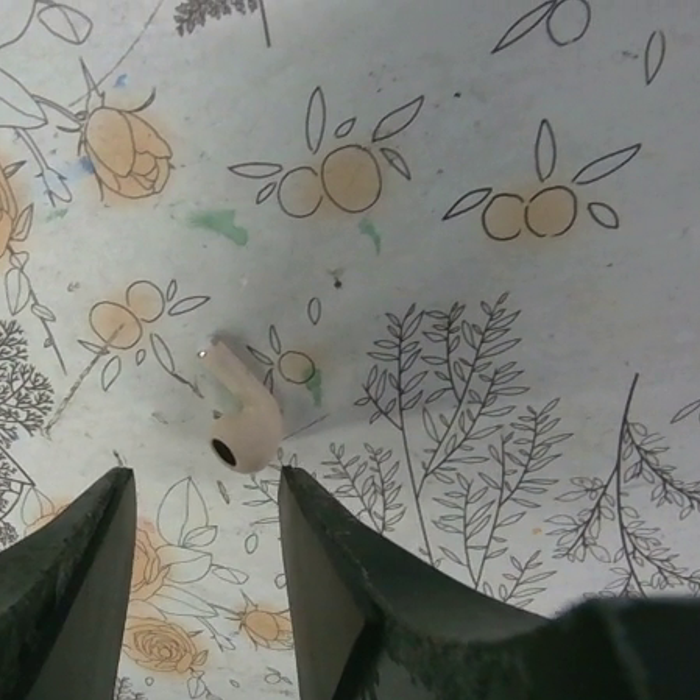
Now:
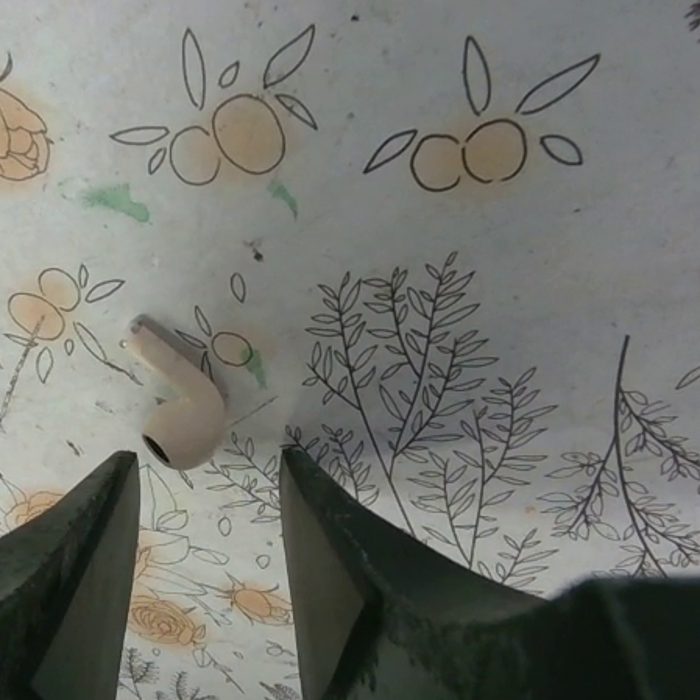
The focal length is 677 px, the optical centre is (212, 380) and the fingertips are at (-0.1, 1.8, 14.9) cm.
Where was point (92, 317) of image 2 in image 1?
[171, 329]
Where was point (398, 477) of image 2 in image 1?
[424, 497]
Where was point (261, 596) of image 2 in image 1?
[271, 618]
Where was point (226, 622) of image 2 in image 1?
[230, 647]
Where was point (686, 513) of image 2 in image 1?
[668, 537]
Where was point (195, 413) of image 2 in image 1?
[256, 425]
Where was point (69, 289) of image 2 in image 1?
[154, 301]
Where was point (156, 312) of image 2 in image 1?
[233, 328]
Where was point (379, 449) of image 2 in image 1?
[412, 469]
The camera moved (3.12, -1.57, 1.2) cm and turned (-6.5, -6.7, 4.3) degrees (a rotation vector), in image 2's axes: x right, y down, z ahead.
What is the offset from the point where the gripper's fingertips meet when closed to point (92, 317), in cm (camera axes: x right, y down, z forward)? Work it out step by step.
Match in image 1: (171, 329)
Lens distortion: small
Corrected for the turn = (171, 329) rotated by (6.5, 6.7, -4.3) degrees = (244, 251)
Disparity in x = 244 - 92 = 152 px
Pixels from centre = 244 - 212 = 32 px
Depth = (focal length * move right - pixels from centre * move ahead) / disparity = (677 * 3.12 - 32 * 1.2) / 152 = (2112.24 - 38.4) / 152 = 2073.84 / 152 = 13.6 cm
Right of the camera = (x - centre x) * depth / focal length = (92 - 212) * 13.6 / 677 = -2.4 cm
Down from the camera = (y - centre y) * depth / focal length = (317 - 380) * 13.6 / 677 = -1.3 cm
From the fingertips = (right, down, depth) - fingertips = (-2.4, -1.3, 13.6) - (-0.1, 1.8, 14.9) = (-2.3, -3.1, -1.3) cm
If I closed now, would that point be between the fingertips? no
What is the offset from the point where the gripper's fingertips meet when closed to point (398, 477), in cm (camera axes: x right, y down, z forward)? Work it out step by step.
Match in image 1: (424, 497)
Lens distortion: small
Corrected for the turn = (424, 497) rotated by (6.5, 6.7, -4.3) degrees = (517, 403)
Disparity in x = 517 - 398 = 119 px
Pixels from centre = 517 - 212 = 305 px
Depth = (focal length * move right - pixels from centre * move ahead) / disparity = (677 * 3.12 - 305 * 1.2) / 119 = (2112.24 - 366) / 119 = 1746.24 / 119 = 14.7 cm
Right of the camera = (x - centre x) * depth / focal length = (398 - 212) * 14.7 / 677 = 4.0 cm
Down from the camera = (y - centre y) * depth / focal length = (477 - 380) * 14.7 / 677 = 2.1 cm
From the fingertips = (right, down, depth) - fingertips = (4.0, 2.1, 14.7) - (-0.1, 1.8, 14.9) = (4.1, 0.3, -0.2) cm
If I closed now, would that point be between the fingertips? maybe
